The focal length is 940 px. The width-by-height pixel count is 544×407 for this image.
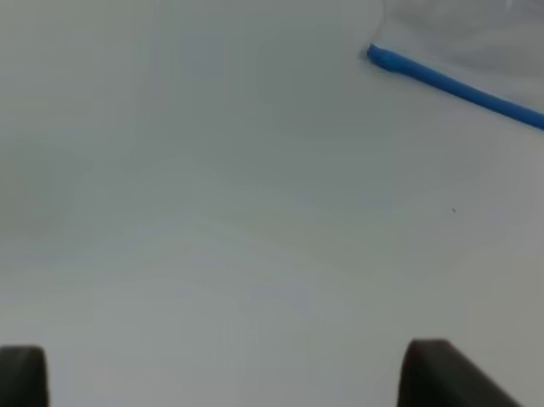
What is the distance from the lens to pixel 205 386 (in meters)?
0.36

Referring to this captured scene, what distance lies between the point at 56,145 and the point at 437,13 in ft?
0.72

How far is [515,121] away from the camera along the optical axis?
469mm

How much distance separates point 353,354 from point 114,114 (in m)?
0.15

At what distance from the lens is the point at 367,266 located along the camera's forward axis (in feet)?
1.33

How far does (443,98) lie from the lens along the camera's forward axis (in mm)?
470

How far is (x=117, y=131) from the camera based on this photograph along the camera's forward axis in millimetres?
418

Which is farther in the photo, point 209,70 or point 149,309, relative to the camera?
point 209,70

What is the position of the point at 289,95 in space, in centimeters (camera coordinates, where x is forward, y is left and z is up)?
(45.1, -0.9, 5.2)

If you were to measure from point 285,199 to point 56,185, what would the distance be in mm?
100

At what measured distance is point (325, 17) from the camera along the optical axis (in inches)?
19.20

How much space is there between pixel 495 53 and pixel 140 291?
23.4cm

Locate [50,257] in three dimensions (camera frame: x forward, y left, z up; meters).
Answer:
(0.377, 0.090, -0.022)

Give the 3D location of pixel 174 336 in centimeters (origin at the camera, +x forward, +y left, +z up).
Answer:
(36.9, 3.8, -5.2)

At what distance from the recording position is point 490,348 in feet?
1.29

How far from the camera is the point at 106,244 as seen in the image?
38.5 cm

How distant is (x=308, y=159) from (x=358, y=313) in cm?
7.9

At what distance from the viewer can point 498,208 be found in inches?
17.17

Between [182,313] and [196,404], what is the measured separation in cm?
3.8

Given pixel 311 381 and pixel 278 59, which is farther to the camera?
pixel 278 59

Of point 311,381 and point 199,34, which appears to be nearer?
point 311,381
